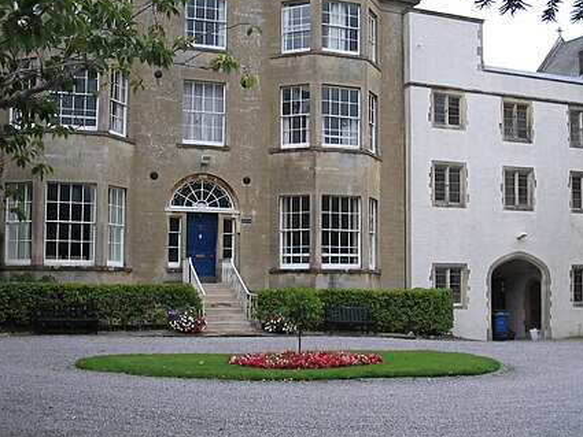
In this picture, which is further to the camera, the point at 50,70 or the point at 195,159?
the point at 195,159

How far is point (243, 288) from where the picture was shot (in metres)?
24.2

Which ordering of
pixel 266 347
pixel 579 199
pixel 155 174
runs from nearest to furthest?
pixel 266 347 < pixel 155 174 < pixel 579 199

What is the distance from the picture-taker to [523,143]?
29.9m

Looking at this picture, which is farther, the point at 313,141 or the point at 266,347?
the point at 313,141

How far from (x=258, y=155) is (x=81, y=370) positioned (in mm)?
13359

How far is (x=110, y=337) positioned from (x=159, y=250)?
5135 millimetres

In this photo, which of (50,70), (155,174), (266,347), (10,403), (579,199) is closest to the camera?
(50,70)

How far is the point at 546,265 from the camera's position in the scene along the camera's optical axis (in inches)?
1174

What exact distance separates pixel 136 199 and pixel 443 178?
36.1ft

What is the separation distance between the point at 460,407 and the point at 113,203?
15666mm

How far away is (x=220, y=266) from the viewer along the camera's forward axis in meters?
26.2

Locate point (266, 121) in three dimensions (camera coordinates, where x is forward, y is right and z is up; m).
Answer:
(26.96, -0.83, 3.31)

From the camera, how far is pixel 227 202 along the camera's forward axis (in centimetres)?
2648

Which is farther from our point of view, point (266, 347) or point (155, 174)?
point (155, 174)

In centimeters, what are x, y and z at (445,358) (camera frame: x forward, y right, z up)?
(1680, 328, -299)

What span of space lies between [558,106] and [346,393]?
70.9 feet

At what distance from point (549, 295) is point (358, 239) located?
8.52 meters

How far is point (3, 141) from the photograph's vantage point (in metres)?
9.88

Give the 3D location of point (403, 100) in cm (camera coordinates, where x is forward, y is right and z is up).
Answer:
(2843, 406, 426)

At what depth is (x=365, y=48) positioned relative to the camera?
26920mm

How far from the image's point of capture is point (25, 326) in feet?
71.5

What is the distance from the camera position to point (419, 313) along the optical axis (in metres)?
24.9
